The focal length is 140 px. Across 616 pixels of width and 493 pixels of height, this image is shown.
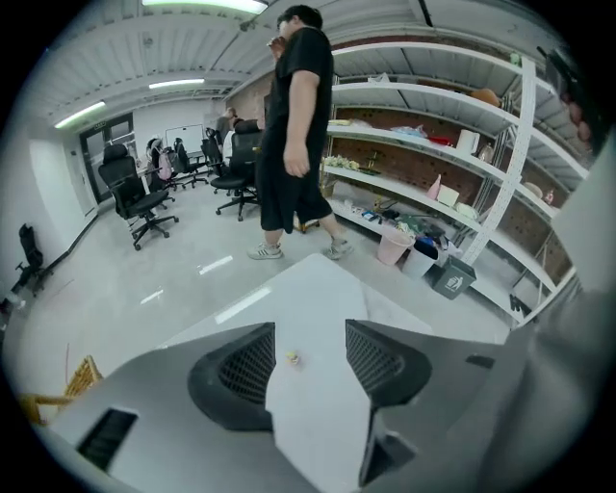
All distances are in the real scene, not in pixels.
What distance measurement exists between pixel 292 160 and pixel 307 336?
0.555 m

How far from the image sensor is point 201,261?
3.415 ft

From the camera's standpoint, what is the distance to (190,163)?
2.585 m

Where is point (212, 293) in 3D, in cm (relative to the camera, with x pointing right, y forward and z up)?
(-66.6, 83.9, -28.6)

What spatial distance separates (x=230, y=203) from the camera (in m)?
1.676

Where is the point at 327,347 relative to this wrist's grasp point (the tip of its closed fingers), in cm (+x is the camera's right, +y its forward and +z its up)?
(2.9, 19.4, -17.4)

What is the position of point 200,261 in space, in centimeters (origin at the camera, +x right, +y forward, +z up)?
(-92.9, 104.0, -9.3)

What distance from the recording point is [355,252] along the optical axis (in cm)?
132.1

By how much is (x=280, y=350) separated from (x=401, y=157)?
6.796ft

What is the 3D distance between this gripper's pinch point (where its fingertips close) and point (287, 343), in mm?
260

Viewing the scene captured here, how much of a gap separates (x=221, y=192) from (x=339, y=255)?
2.598 meters

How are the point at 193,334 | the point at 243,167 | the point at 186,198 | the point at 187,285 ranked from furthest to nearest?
the point at 186,198
the point at 243,167
the point at 187,285
the point at 193,334

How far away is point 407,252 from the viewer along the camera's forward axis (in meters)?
1.381

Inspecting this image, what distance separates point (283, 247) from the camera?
4.179 ft

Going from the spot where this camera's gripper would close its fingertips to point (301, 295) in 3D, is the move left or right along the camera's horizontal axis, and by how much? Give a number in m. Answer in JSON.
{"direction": "left", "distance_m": 0.038}

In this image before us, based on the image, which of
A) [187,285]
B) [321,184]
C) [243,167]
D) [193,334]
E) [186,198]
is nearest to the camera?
[193,334]

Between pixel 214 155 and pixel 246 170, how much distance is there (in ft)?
3.919

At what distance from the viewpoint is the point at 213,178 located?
3.386m

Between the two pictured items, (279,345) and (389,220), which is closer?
(279,345)

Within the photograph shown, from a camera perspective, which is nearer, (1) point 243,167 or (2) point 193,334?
(2) point 193,334

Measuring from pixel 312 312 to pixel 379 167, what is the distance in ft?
6.427

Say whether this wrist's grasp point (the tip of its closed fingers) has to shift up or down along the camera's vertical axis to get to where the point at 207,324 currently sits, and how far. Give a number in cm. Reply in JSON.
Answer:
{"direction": "down", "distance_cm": 13.5}

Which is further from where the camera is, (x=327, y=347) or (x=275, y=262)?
(x=275, y=262)

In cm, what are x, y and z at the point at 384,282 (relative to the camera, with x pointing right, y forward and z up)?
(57.1, 106.7, -25.5)

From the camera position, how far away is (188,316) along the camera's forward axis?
2.253 ft

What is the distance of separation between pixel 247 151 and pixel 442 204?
2.078 meters

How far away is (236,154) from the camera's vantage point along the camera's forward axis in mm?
1514
